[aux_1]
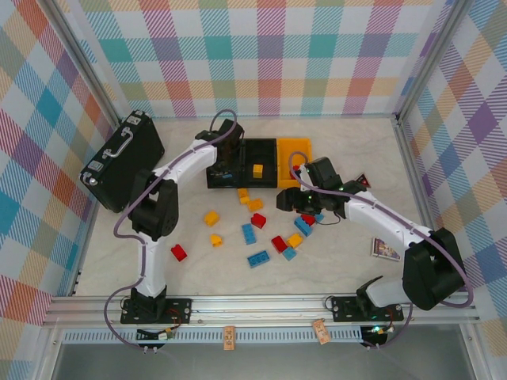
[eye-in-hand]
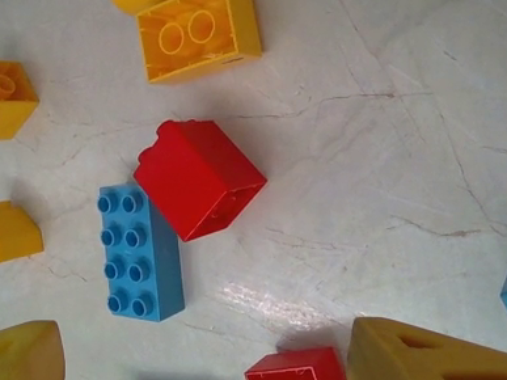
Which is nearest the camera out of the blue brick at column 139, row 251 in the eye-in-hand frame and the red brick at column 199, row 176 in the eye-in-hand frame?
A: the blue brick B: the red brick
B
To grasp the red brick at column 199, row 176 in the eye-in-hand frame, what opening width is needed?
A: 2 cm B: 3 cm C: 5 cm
C
